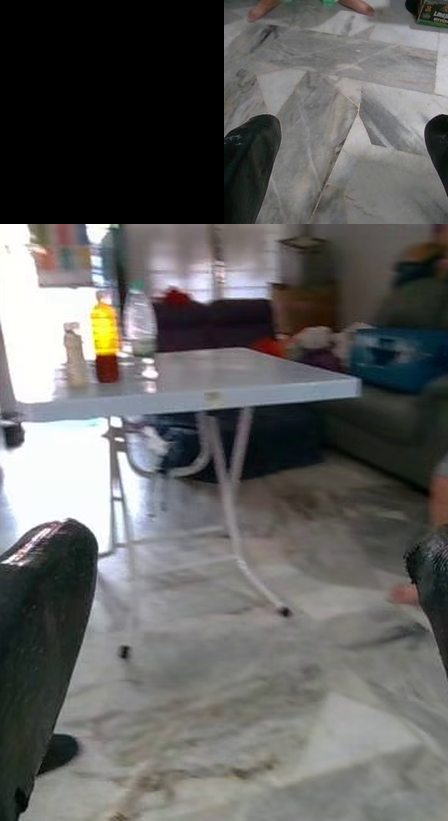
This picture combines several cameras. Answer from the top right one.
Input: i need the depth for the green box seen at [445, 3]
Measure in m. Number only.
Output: 1.128
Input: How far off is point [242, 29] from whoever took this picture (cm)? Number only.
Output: 125.1
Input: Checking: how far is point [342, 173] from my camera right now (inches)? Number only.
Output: 31.2
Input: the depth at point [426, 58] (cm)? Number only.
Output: 109.7
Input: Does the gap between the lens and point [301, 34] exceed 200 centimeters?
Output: no
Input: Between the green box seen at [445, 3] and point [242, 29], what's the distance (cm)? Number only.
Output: 102.6
